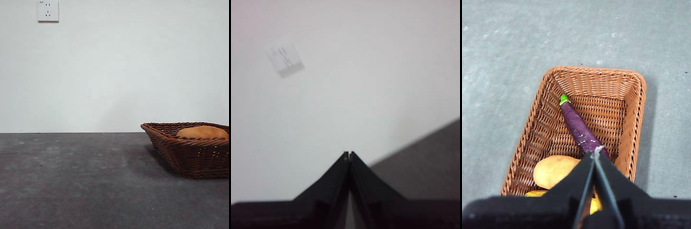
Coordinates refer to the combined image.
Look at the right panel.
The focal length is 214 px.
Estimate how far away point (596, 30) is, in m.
0.528
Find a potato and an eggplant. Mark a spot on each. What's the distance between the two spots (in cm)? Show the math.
Potato: at (556, 171), depth ≈ 31.4 cm
Eggplant: at (578, 127), depth ≈ 36.4 cm
Offset in the image plane ≈ 6.6 cm
Depth offset = 36.4 − 31.4 = 5.0 cm
Distance = √(offset in the image plane² + depth offset²) = √(6.6² + 5.0²) = 8.3 cm
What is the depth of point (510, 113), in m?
0.454
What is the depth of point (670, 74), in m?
0.445
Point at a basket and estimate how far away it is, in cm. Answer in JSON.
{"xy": [636, 119], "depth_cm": 35.0}
